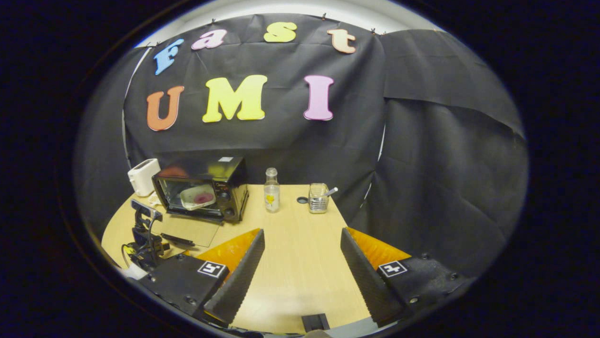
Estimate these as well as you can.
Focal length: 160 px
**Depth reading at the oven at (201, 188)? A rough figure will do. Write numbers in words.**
fifty-three centimetres

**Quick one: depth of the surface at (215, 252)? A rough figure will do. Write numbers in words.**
nine centimetres

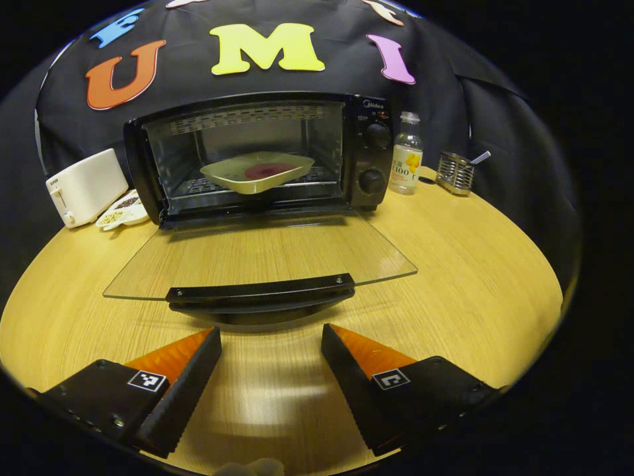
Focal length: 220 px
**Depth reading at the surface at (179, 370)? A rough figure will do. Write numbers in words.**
seven centimetres

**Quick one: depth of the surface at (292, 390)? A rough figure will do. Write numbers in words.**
eleven centimetres

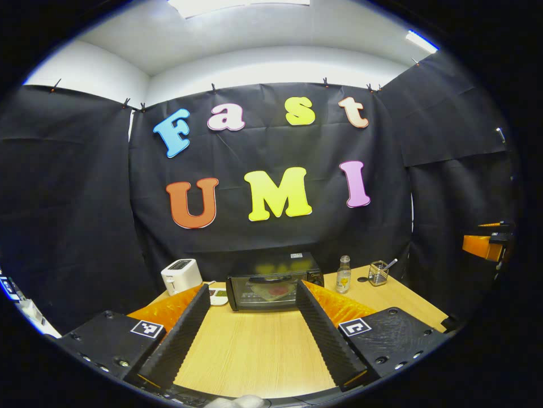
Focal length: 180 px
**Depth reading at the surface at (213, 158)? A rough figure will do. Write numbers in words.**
ninety-one centimetres

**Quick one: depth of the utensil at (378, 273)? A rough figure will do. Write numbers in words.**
fifty-nine centimetres

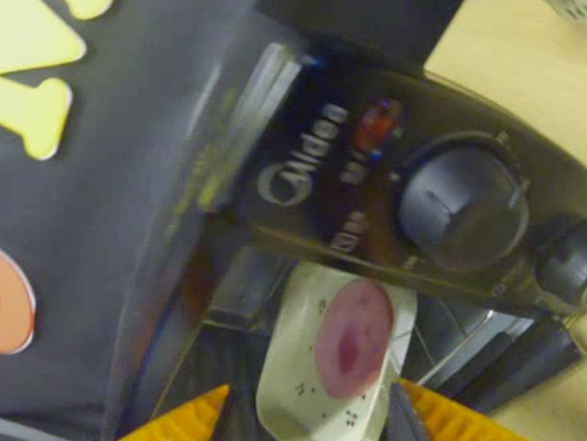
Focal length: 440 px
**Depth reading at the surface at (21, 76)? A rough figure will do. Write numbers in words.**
forty-four centimetres

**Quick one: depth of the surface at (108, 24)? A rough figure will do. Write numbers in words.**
forty-four centimetres

